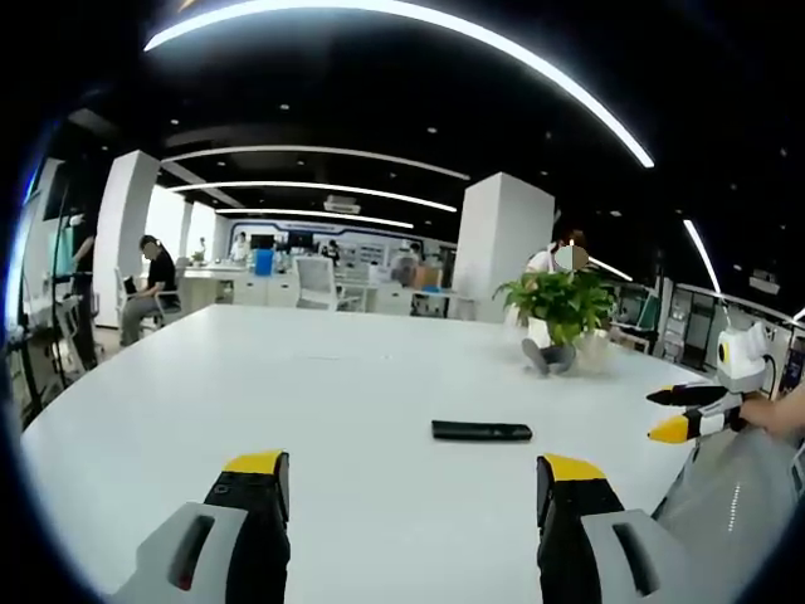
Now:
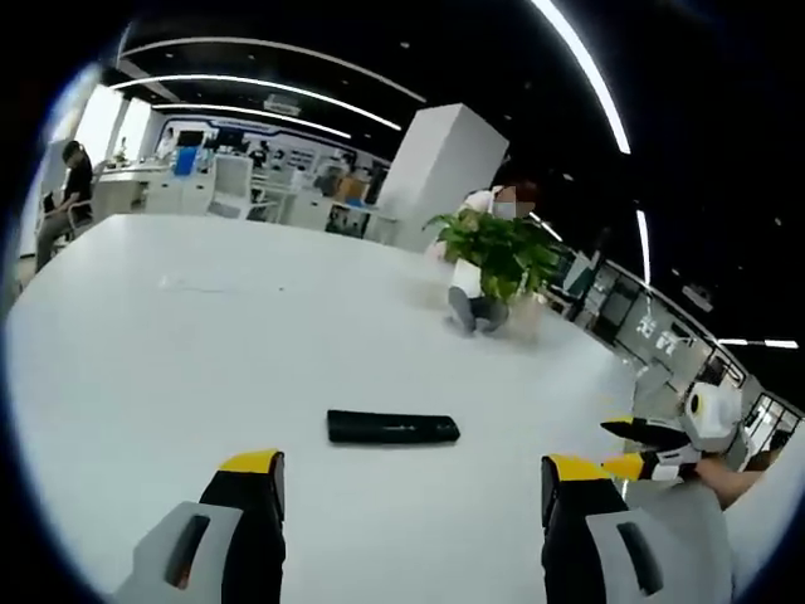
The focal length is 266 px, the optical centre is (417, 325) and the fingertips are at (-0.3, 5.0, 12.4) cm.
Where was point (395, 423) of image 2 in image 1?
[483, 428]
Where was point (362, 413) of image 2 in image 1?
[458, 422]
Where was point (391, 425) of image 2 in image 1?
[480, 429]
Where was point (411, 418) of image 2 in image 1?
[496, 425]
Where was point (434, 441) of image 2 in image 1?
[513, 439]
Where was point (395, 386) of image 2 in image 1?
[483, 411]
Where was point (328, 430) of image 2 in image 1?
[432, 432]
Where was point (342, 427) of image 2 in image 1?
[442, 431]
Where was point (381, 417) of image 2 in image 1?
[473, 424]
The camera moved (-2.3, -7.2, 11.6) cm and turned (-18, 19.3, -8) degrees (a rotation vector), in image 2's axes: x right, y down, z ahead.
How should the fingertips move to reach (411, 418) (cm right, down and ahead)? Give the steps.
Match in image 1: (496, 425)
Lens distortion: too large to triangulate
Depth ≈ 28.3 cm
Right of the camera ≈ -0.6 cm
Down from the camera ≈ 10.3 cm
Offset = (right, down, depth) - fingertips = (-0.6, 10.3, 28.3) - (-0.3, 5.0, 12.4) = (-0.3, 5.3, 15.9) cm
Between the fingers? no
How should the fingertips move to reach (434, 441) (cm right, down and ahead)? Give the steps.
Match in image 1: (513, 439)
Lens distortion: too large to triangulate
Depth ≈ 27.7 cm
Right of the camera ≈ 2.0 cm
Down from the camera ≈ 12.9 cm
Offset = (right, down, depth) - fingertips = (2.0, 12.9, 27.7) - (-0.3, 5.0, 12.4) = (2.3, 7.9, 15.3) cm
Between the fingers? no
